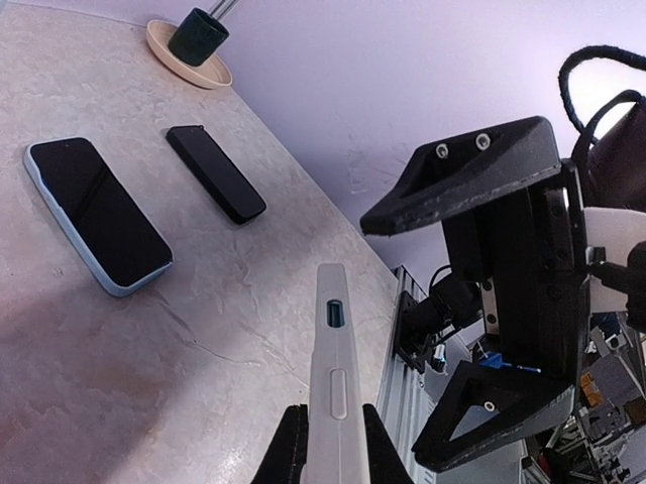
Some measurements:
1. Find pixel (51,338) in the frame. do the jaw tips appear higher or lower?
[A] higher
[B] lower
[B] lower
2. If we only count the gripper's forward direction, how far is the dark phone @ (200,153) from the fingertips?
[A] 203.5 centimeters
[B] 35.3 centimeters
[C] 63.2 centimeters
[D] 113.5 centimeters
[B] 35.3 centimeters
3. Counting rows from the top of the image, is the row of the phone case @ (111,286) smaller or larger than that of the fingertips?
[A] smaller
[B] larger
[A] smaller
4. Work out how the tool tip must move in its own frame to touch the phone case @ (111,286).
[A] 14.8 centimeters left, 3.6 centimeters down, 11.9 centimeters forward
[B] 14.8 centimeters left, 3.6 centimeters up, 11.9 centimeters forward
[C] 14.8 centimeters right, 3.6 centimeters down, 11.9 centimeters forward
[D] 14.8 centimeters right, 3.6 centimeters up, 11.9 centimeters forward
[A] 14.8 centimeters left, 3.6 centimeters down, 11.9 centimeters forward
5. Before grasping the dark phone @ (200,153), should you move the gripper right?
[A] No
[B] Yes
[A] No
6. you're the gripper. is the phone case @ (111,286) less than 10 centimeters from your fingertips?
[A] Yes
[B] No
[B] No
